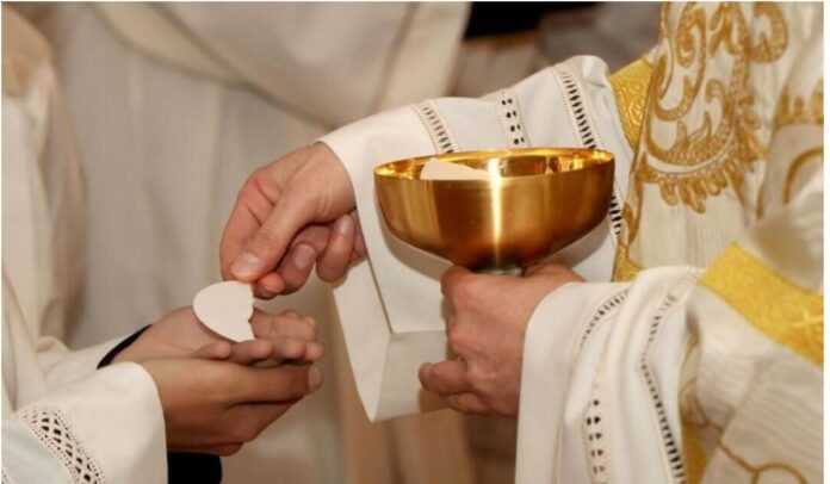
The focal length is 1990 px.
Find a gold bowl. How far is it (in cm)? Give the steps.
Location: (499, 205)
Endpoints: (384, 215), (611, 191)
Size in the image = √((611 - 384)² + (215 - 191)²) = 228 px
Physical size ≈ 14.8 cm
Depth = focal length · physical size / size in the image = 1990 · 14.8 / 228 = 129.2 cm
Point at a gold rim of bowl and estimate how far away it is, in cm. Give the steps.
Location: (499, 156)
Endpoints: (375, 171), (613, 156)
Size in the image = √((613 - 375)² + (171 - 156)²) = 238 px
Physical size ≈ 16.5 cm
Depth = focal length · physical size / size in the image = 1990 · 16.5 / 238 = 138.0 cm
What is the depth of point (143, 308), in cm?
197.7
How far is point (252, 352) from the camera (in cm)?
140.9
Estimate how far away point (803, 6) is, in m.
1.211
